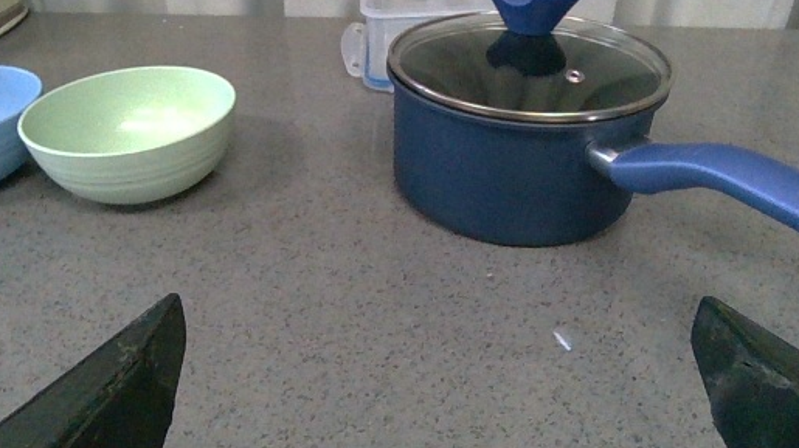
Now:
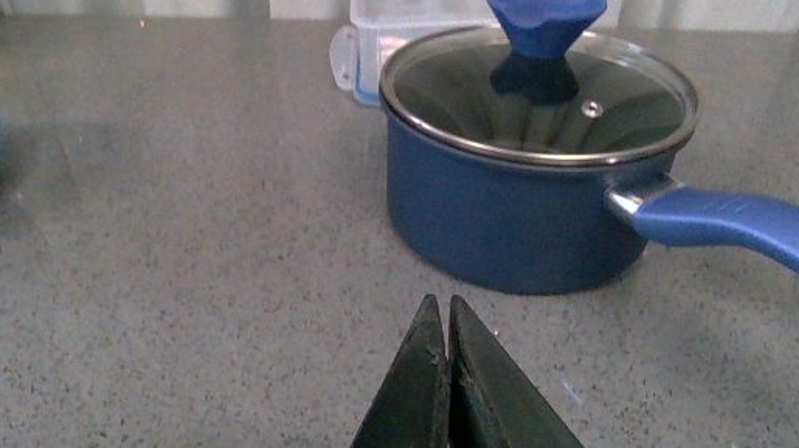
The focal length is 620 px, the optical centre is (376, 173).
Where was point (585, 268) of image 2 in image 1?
[571, 221]
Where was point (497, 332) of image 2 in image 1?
[491, 276]
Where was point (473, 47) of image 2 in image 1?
[472, 29]
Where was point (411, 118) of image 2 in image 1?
[415, 85]
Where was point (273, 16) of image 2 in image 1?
[288, 13]
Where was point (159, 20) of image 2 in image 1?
[180, 18]
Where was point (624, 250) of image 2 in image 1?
[606, 205]
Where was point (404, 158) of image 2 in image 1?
[409, 122]
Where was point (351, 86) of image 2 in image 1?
[361, 73]
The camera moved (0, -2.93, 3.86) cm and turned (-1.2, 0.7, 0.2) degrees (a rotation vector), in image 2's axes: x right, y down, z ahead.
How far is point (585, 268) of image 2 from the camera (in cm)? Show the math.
Same point in image 1: (571, 221)
Lens distortion: small
Corrected for the turn = (571, 221) rotated by (1.2, -0.7, -0.2) degrees = (563, 207)
Shift in y = 207 - 268 = -61 px
Pixels from centre = 207 - 173 = 34 px
Depth = (focal length * move down - pixels from centre * move ahead) / shift = (620 * (-2.93) - 34 * 3.86) / (-61) = (-1816.6 - 131.24) / (-61) = -1947.84 / (-61) = 31.9 cm
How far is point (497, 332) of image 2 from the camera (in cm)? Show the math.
Same point in image 1: (491, 276)
Lens distortion: small
Corrected for the turn = (491, 276) rotated by (1.2, -0.7, -0.2) degrees = (483, 262)
Shift in y = 262 - 332 = -70 px
Pixels from centre = 262 - 173 = 89 px
Depth = (focal length * move down - pixels from centre * move ahead) / shift = (620 * (-2.93) - 89 * 3.86) / (-70) = (-1816.6 - 343.54) / (-70) = -2160.14 / (-70) = 30.9 cm
